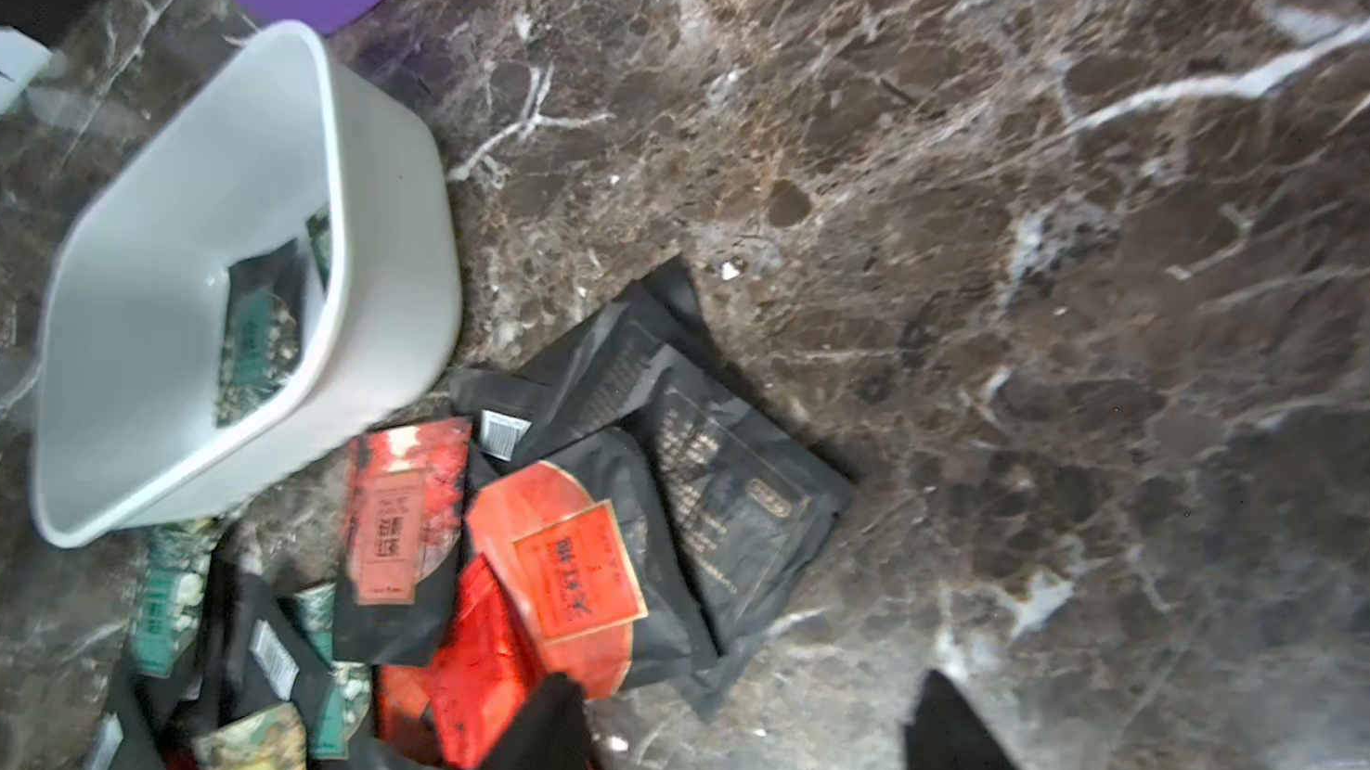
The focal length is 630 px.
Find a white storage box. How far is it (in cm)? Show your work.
Pixel: (290, 139)
Opposite edges: (35, 520), (425, 127)
Span in the image = sqrt((425 - 35)**2 + (520 - 127)**2) = 554 px
Physical span ~ 24.8 cm
Depth = focal length * physical span / span in the image = 630 * 24.8 / 554 = 28.2 cm
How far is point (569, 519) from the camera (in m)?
0.221
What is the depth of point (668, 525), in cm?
21.3
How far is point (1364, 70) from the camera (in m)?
0.152
